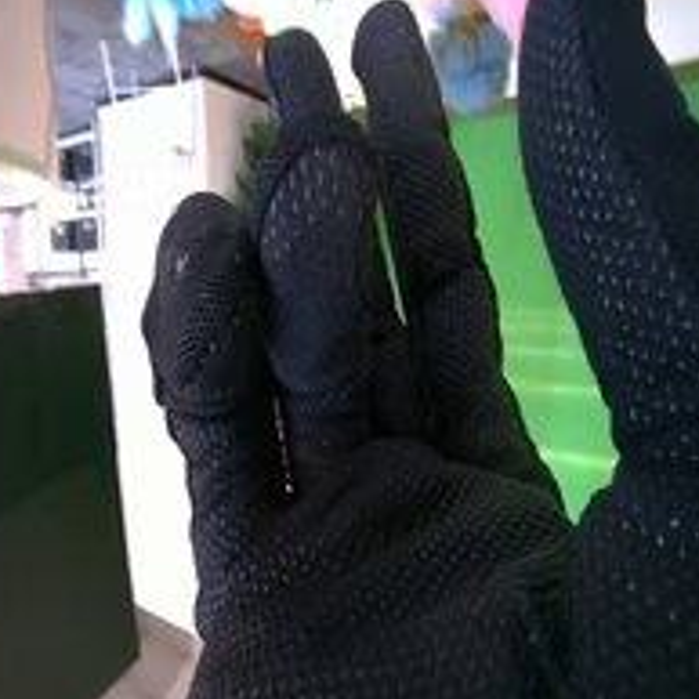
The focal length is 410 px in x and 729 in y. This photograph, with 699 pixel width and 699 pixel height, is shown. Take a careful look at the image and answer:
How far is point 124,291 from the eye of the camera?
3.282 meters

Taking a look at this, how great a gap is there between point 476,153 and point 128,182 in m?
3.119

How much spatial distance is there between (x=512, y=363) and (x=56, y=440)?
2.524ft

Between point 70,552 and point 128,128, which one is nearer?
point 70,552

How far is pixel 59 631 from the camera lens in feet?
1.915

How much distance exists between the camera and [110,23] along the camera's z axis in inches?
91.20

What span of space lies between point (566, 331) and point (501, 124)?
9.86 inches

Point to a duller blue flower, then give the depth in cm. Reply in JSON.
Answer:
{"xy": [472, 56], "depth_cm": 21.2}

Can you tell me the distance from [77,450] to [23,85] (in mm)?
1618

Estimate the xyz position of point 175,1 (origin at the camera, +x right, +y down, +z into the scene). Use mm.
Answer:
(-64, -72, 149)

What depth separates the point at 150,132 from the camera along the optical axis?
3.040 meters

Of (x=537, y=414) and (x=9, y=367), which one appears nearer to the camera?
(x=9, y=367)

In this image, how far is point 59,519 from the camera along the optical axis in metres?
0.586

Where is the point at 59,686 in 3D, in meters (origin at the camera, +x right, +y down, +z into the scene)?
(-0.405, 0.265, 0.582)

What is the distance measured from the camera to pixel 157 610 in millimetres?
3474

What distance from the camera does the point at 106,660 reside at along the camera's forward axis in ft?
2.108

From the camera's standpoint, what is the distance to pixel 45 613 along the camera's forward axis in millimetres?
568

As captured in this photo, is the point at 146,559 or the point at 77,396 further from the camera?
the point at 146,559
